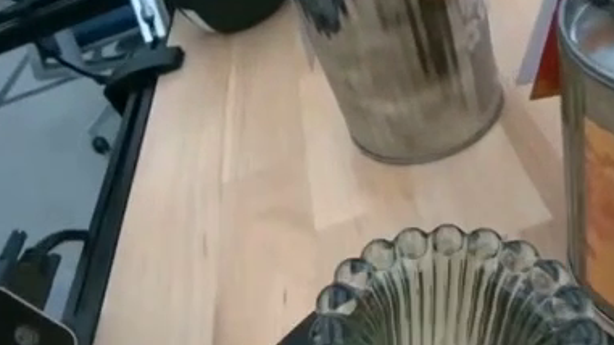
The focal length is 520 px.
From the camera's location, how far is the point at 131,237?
0.27 meters

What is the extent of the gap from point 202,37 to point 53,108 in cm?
247.3

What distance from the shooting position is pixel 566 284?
3.21 inches

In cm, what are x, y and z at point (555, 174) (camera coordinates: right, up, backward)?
(9.8, -0.1, -19.7)

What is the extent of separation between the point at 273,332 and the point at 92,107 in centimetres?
249.8

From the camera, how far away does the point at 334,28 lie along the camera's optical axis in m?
0.20

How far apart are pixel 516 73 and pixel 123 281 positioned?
0.698ft

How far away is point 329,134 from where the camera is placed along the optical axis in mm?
274

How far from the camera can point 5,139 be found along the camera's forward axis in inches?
102.44

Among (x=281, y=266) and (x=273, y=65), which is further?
(x=273, y=65)

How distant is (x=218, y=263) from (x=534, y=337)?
0.18 metres

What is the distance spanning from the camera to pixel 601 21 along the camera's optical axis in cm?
11.5

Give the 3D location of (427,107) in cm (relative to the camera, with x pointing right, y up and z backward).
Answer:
(5.0, 2.7, -21.3)

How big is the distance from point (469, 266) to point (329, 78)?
0.15 meters

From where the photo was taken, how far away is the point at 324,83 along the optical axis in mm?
311

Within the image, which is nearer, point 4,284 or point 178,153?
point 4,284

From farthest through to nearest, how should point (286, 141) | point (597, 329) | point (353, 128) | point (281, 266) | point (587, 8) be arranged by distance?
point (286, 141)
point (353, 128)
point (281, 266)
point (587, 8)
point (597, 329)

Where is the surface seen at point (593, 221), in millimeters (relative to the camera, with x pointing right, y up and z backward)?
(74, -12, -126)

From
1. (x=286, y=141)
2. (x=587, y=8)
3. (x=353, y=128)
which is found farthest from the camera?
(x=286, y=141)

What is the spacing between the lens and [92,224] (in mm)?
293

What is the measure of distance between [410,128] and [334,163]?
48 mm

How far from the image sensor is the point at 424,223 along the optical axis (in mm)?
205

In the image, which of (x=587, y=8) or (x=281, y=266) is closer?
(x=587, y=8)
